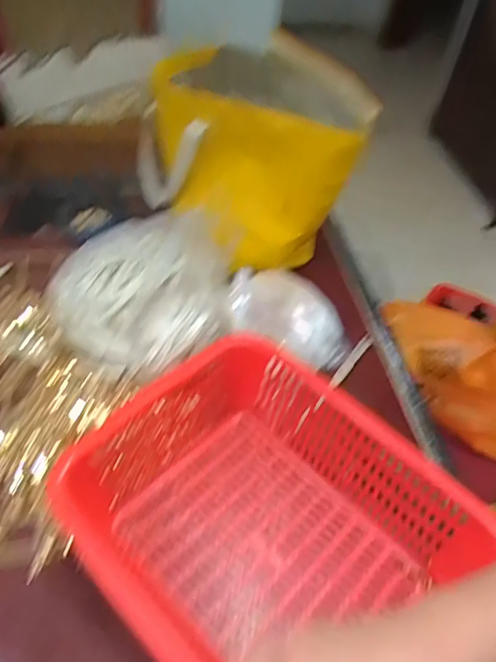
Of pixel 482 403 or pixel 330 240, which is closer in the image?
pixel 330 240

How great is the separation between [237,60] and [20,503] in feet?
2.419

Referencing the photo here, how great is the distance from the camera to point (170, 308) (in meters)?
0.666

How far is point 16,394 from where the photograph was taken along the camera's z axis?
0.700m

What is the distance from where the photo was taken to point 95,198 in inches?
42.06

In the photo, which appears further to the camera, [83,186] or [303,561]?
[83,186]

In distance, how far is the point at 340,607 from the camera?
22.30 inches

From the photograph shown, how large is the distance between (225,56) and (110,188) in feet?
1.160

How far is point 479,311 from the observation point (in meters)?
1.659

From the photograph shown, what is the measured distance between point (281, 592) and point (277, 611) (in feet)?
0.061

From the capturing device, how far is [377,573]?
586 millimetres

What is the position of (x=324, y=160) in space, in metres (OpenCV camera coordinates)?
(0.109, -0.244, 0.752)

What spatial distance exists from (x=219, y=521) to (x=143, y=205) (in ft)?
1.887

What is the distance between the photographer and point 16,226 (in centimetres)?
94.6

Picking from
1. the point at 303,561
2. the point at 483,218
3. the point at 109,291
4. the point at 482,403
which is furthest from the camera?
the point at 483,218

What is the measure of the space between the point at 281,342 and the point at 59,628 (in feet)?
1.436

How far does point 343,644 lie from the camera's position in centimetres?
29.1

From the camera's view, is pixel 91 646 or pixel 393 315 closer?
pixel 91 646

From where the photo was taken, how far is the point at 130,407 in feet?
1.886

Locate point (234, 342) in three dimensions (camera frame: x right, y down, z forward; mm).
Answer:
(-16, 14, 639)

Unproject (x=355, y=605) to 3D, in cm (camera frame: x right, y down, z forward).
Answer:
(11.6, 29.7, 56.9)

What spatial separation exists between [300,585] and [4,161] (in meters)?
1.160

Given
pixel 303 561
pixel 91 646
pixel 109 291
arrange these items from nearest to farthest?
pixel 91 646
pixel 303 561
pixel 109 291
